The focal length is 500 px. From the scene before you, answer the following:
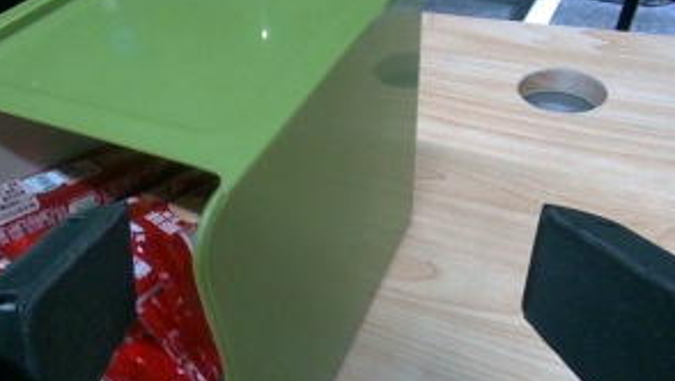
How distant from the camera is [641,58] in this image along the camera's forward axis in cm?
35.1

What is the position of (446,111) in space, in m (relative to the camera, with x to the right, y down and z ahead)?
(0.067, -0.049, 0.325)

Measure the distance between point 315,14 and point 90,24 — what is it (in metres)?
0.081

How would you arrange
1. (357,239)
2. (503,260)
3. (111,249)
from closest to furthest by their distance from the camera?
1. (111,249)
2. (357,239)
3. (503,260)

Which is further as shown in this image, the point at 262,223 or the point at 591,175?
the point at 591,175

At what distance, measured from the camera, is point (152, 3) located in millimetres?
176

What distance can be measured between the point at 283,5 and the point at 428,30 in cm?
26.4

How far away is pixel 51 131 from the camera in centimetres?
18.7

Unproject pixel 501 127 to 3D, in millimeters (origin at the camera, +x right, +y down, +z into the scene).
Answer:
(96, -37, 309)

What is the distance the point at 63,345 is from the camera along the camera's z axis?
0.206 ft

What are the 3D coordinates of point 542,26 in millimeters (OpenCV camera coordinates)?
(150, -121, 392)

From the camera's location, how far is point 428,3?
1825 millimetres

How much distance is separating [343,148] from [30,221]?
0.367 ft

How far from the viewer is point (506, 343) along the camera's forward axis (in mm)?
207

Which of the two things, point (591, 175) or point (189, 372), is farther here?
point (591, 175)

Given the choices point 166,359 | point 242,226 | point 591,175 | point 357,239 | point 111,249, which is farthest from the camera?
point 591,175

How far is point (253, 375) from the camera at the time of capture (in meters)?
0.123

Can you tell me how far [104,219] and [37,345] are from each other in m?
0.025

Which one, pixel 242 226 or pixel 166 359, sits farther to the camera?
pixel 166 359

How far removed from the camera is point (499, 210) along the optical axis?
0.261 meters

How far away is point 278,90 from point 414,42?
0.085 m

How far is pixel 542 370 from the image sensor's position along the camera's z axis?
19.8cm

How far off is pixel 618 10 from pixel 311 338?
1.812m
